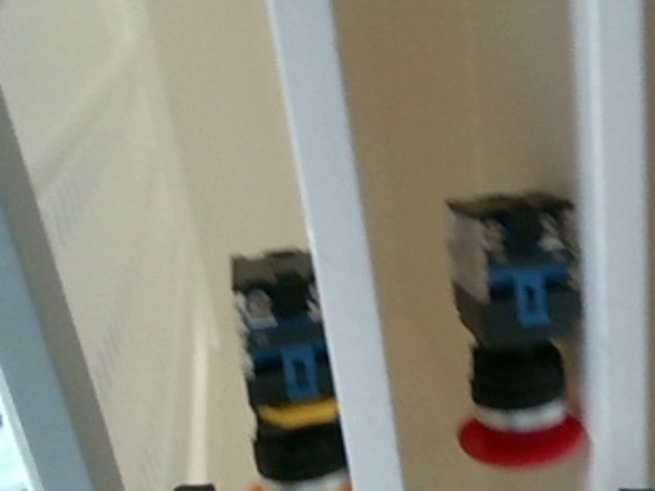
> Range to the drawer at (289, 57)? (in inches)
Around 6.1 inches.
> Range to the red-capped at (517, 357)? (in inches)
Around 9.1 inches.
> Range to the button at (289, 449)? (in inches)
Around 8.9 inches.
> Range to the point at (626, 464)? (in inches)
Around 8.2 inches.
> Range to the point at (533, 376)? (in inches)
Around 9.1 inches.
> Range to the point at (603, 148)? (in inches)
Around 7.0 inches.
